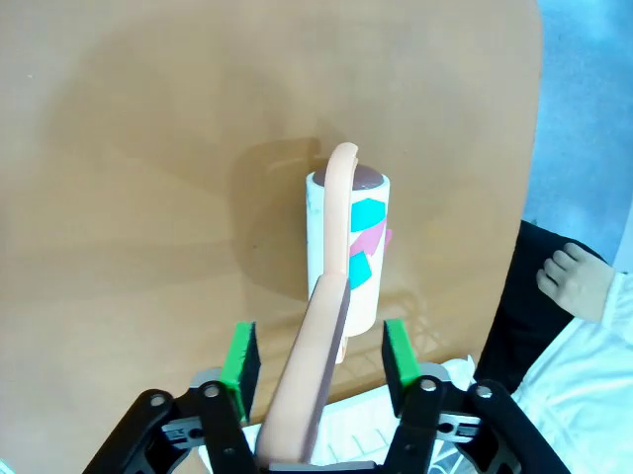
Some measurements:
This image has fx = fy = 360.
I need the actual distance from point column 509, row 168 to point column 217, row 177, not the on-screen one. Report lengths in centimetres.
24.3 cm.
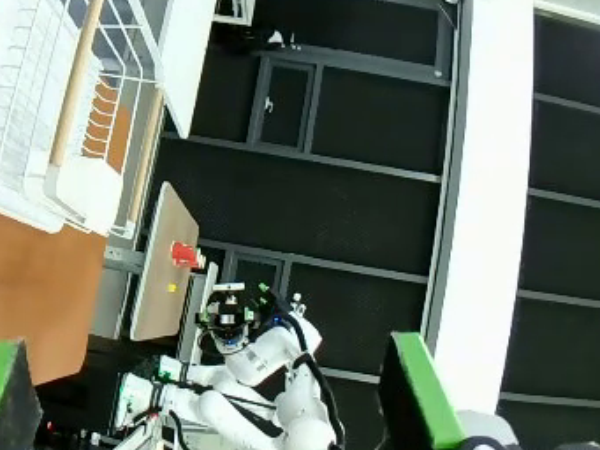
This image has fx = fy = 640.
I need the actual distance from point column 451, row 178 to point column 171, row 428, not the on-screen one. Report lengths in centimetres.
375.6 cm.
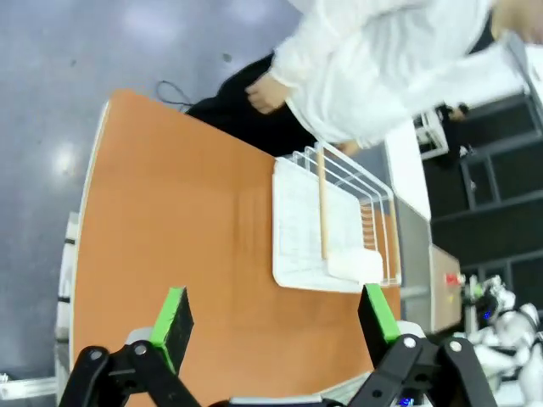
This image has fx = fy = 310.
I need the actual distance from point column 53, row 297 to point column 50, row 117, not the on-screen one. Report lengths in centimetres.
76.9 cm.
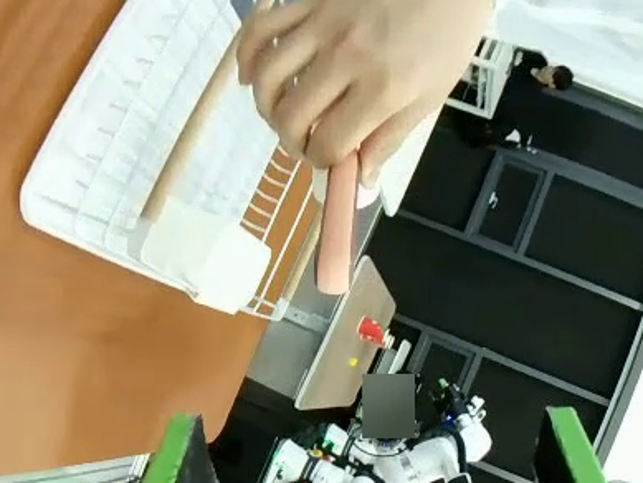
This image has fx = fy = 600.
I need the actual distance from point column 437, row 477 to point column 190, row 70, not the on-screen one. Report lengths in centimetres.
102.3 cm.
